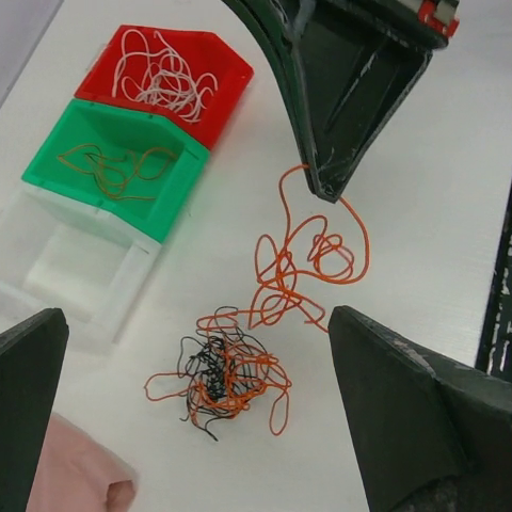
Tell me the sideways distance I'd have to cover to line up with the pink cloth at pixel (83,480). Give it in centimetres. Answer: Left: 10.9 cm
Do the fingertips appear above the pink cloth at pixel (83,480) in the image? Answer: Yes
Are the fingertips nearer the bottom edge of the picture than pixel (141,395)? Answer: No
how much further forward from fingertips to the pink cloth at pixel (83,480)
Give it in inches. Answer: Approx. 1.2 in
